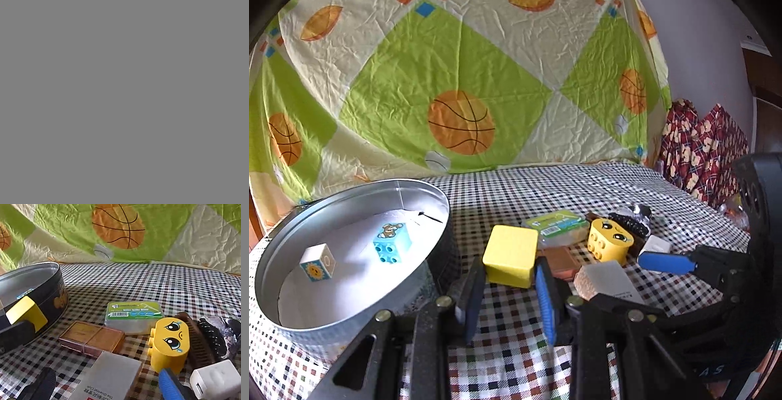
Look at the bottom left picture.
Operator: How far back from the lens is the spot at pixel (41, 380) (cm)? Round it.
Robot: 8 centimetres.
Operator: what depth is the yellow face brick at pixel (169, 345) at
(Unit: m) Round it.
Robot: 0.14 metres.
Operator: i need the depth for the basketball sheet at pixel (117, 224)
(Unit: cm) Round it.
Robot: 43 centimetres.
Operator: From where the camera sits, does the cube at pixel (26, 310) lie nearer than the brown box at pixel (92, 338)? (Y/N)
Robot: Y.
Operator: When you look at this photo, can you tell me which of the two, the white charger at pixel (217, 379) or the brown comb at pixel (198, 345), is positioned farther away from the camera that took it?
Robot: The brown comb.
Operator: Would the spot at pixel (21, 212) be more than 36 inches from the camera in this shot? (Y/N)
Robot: N.
